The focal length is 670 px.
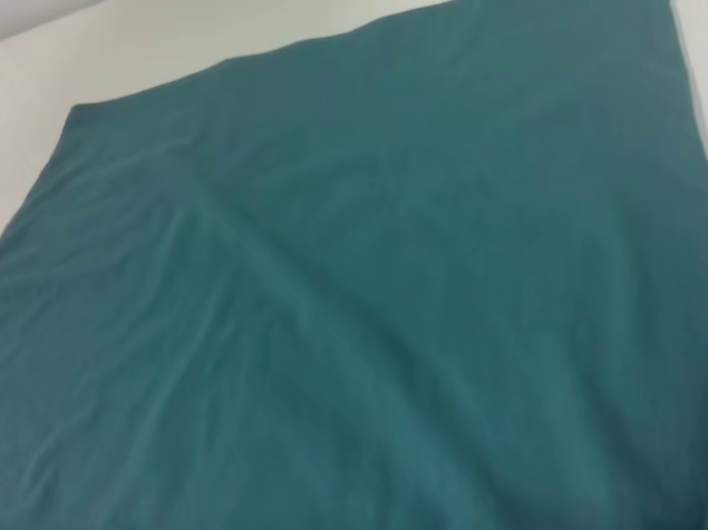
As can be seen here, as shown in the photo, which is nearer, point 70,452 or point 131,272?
point 70,452

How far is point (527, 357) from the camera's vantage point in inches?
11.26

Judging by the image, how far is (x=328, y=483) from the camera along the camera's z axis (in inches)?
11.09

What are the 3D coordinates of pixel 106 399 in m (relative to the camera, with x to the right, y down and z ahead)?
(-0.138, 0.075, 0.382)

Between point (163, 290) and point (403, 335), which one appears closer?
point (403, 335)

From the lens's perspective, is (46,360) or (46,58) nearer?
(46,360)

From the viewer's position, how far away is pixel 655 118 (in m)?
0.360

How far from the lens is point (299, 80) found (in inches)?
21.35

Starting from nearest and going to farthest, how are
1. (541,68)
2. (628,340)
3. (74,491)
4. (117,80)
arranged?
(628,340) < (74,491) < (541,68) < (117,80)

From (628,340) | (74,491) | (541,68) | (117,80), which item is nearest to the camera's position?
(628,340)

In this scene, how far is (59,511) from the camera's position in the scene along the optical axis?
342 mm

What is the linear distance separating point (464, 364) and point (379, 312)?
5.9 centimetres

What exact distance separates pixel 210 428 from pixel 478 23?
341 mm

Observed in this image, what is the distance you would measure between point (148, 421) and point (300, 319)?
0.310 ft

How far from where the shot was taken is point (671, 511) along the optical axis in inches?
8.85

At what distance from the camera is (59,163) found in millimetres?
621

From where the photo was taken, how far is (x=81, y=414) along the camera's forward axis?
0.384 meters

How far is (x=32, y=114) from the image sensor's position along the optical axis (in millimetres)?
737

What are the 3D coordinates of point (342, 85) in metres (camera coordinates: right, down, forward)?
(-0.008, -0.136, 0.510)

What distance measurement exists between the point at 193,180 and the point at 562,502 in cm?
35.7

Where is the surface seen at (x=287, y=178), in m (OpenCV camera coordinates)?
(-0.045, -0.058, 0.454)

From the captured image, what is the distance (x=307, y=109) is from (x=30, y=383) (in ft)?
0.869

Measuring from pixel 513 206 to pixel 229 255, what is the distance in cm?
17.6
